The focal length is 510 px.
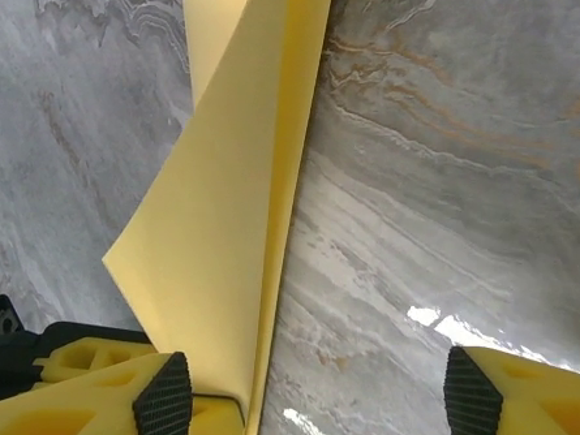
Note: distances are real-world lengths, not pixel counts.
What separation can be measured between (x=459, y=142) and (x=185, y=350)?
96mm

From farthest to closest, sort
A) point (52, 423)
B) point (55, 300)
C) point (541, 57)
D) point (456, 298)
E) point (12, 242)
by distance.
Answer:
1. point (12, 242)
2. point (55, 300)
3. point (456, 298)
4. point (541, 57)
5. point (52, 423)

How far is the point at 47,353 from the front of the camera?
0.170 meters

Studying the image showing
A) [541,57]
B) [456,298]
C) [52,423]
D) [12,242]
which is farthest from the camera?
[12,242]

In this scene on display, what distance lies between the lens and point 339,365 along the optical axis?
0.498 ft

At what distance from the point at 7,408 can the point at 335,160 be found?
0.315ft

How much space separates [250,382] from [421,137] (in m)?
0.098

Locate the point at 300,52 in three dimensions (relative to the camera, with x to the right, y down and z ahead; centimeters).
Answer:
(0.3, -4.6, 13.9)

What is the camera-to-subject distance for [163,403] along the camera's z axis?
0.084 meters

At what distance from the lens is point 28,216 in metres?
0.358

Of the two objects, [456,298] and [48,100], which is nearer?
[456,298]

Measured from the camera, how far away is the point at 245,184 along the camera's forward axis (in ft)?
0.421

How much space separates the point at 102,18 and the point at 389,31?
0.556 feet

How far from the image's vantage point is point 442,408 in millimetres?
127

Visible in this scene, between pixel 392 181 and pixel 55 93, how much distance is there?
24.1 centimetres

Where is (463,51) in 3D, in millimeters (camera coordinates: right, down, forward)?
(39, -37, 109)

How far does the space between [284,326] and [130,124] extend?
0.121 metres

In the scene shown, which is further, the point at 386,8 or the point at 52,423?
the point at 386,8

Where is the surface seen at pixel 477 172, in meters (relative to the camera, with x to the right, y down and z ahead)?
(0.042, -0.010, 0.111)

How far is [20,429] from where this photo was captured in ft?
0.232

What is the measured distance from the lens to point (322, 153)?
0.145 meters

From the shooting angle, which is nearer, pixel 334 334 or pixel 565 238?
pixel 565 238

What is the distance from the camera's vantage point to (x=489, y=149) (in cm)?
10.8
